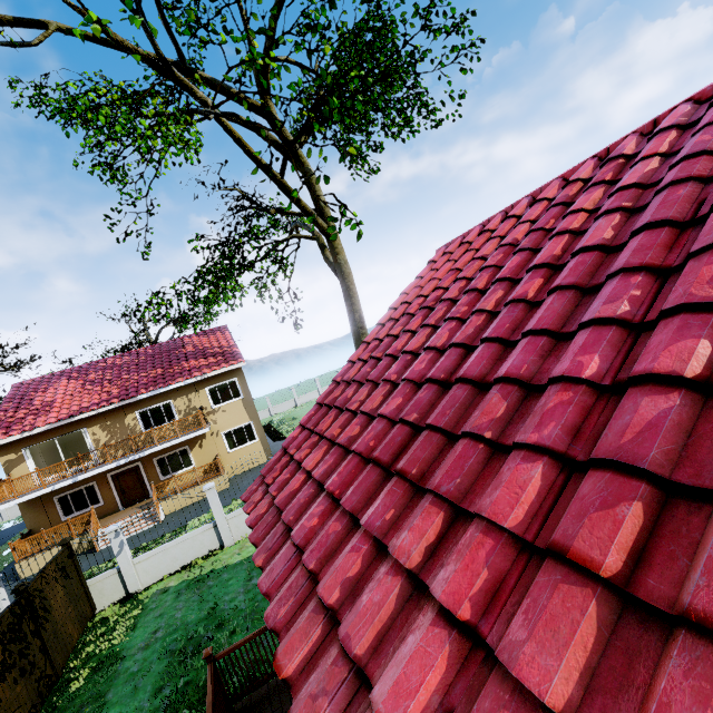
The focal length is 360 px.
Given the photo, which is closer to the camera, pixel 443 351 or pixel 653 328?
pixel 653 328

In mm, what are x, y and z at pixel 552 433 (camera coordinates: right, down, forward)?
(1107, 438, 2018)

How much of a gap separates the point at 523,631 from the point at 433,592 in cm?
52

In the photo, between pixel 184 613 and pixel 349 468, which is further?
pixel 184 613

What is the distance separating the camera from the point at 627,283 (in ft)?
7.88

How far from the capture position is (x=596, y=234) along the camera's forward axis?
3107mm

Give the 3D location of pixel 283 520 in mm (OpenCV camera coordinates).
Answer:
(-824, 1856, 4027)

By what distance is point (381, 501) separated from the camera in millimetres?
2795

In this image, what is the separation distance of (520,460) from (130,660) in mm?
11513

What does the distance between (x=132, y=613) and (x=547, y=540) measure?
44.9 feet

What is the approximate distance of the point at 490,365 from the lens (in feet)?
10.1

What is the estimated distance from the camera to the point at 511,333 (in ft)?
10.5

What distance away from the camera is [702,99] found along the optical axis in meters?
3.64

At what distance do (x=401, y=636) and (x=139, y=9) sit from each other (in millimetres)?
12663

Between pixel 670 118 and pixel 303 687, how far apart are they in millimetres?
5954

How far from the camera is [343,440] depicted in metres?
4.27

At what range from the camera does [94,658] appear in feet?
30.2

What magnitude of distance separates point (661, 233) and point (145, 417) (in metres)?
24.3

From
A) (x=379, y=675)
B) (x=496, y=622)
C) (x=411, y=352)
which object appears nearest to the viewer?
(x=496, y=622)

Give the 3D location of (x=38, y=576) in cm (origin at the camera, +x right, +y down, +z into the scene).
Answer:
(-848, 587, 951)

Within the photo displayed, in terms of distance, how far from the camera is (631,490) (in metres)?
1.52

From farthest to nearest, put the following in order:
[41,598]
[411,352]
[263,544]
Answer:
[41,598] > [411,352] > [263,544]

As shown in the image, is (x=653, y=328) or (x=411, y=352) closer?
(x=653, y=328)
